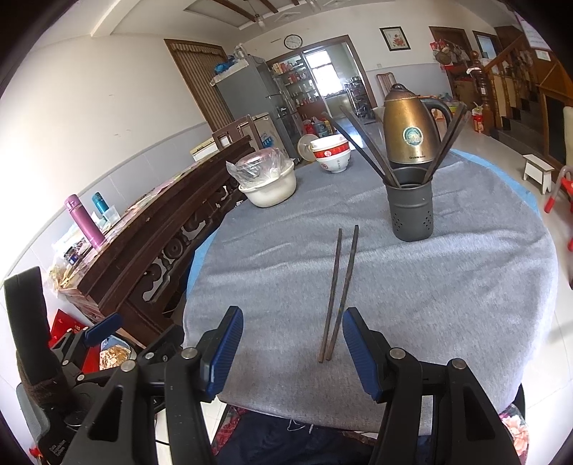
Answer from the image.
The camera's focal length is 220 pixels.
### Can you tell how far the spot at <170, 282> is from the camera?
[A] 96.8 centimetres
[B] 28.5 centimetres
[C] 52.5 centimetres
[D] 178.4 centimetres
[C]

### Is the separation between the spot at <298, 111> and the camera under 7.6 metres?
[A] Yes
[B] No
[A]

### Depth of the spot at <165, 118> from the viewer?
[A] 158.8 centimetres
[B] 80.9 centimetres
[A]

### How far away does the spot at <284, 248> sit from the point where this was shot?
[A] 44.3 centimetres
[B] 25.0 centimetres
[A]

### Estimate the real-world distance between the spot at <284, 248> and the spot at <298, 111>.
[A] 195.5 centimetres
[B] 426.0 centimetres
[B]

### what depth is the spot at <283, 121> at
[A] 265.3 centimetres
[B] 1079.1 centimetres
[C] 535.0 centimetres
[A]

